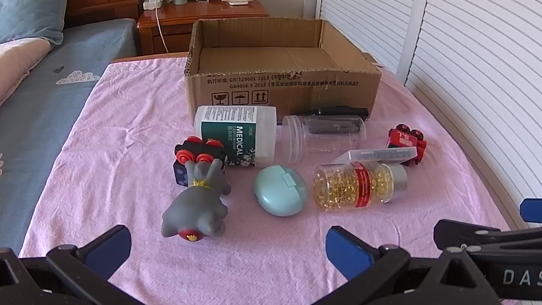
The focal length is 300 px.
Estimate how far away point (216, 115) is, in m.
0.30
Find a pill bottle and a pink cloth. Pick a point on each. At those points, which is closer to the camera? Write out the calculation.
Pill bottle: at (246, 129), depth ≈ 29.7 cm
Pink cloth: at (111, 176), depth ≈ 33.1 cm
Compare the depths: 29.7 < 33.1
Closer: pill bottle
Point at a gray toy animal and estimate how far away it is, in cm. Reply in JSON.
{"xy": [195, 214], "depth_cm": 24.2}
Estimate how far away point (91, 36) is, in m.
0.93
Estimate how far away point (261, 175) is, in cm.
30.1
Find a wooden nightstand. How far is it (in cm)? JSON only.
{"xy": [175, 19], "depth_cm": 96.9}
